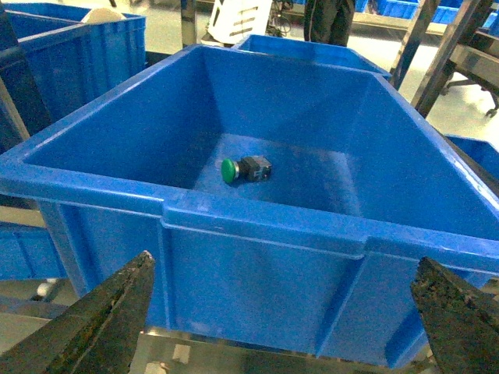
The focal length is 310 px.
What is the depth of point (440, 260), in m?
0.18
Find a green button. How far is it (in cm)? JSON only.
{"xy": [243, 168], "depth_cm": 51.0}
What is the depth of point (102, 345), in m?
0.07
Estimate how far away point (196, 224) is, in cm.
17.6
